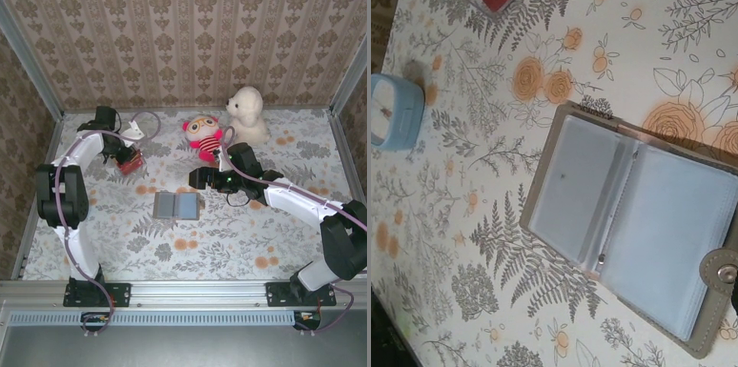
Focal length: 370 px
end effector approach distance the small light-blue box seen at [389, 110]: 356 millimeters
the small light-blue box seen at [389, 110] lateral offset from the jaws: left 193 millimeters
